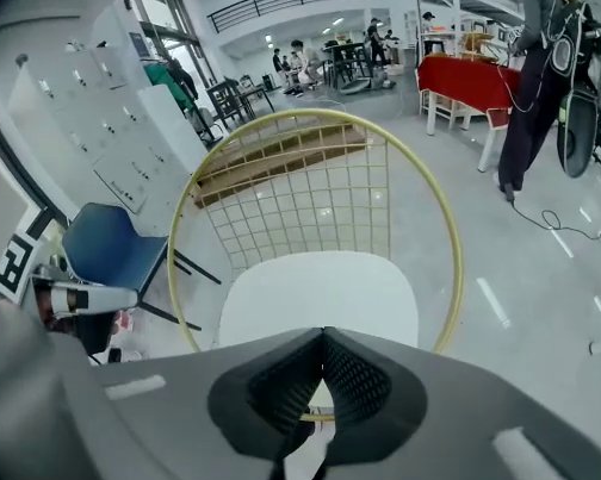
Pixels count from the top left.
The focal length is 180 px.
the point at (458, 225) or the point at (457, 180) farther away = The point at (457, 180)
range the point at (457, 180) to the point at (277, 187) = 140.7cm
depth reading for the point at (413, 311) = 24.5cm
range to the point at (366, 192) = 115.1cm
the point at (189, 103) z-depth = 193.3cm
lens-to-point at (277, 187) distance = 153.4cm
